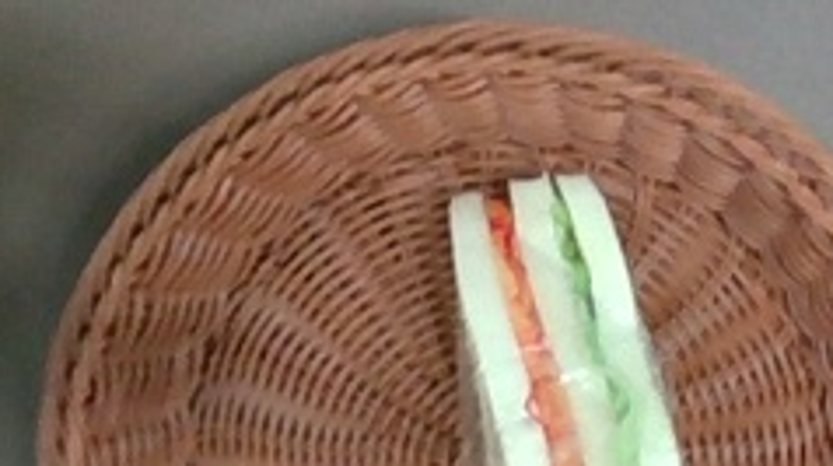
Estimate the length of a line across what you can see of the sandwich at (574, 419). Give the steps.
Actual size ≈ 5.8 cm
Edges: (470, 435), (667, 405)
Apparent size = √((667 - 470)² + (435 - 405)²) = 199 px
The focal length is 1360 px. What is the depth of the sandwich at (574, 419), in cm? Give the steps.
Distance = focal length × actual size / apparent size = 1360 × 5.8 / 199 = 39.6 cm
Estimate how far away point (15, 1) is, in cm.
45.2
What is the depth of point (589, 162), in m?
0.444
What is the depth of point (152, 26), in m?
0.452
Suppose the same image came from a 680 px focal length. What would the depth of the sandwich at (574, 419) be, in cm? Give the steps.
Distance = focal length × actual size / apparent size = 680 × 5.8 / 199 = 19.8 cm
